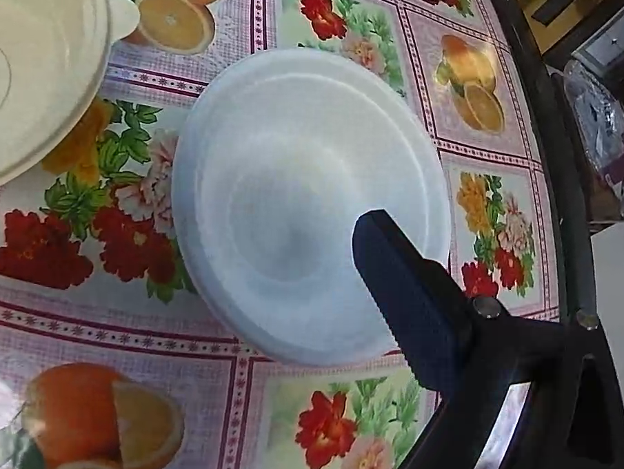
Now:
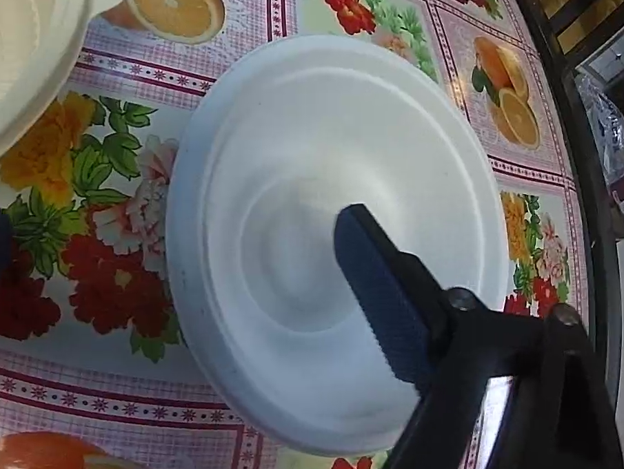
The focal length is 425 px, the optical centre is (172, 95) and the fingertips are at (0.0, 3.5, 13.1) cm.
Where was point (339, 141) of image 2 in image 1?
[310, 133]
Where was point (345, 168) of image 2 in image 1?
[315, 154]
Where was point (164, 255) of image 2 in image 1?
[171, 221]
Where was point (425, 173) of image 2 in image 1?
[379, 157]
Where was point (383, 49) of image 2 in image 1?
[348, 56]
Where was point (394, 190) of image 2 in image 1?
[356, 170]
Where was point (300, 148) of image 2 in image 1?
[277, 139]
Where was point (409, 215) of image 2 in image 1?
[369, 190]
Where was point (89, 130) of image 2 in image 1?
[110, 127]
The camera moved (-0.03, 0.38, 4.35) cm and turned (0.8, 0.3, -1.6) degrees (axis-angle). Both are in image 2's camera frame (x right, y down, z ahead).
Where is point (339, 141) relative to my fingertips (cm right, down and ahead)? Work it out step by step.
In image 1: (310, 133)
Lens distortion: too large to triangulate
Estimated depth ≈ 15.2 cm
Right of the camera ≈ 6.3 cm
Down from the camera ≈ 1.8 cm
From the fingertips = (right, down, depth) − fingertips = (6.3, 1.8, 15.2) − (0.0, 3.5, 13.1) = (6.3, -1.7, 2.1) cm
Would the fingertips close on that exact spot? no
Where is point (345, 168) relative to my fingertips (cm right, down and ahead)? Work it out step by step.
In image 1: (315, 154)
Lens distortion: too large to triangulate
Estimated depth ≈ 15.7 cm
Right of the camera ≈ 6.8 cm
Down from the camera ≈ 2.9 cm
From the fingertips = (right, down, depth) − fingertips = (6.8, 2.9, 15.7) − (0.0, 3.5, 13.1) = (6.8, -0.6, 2.6) cm
Would the fingertips close on that exact spot? no
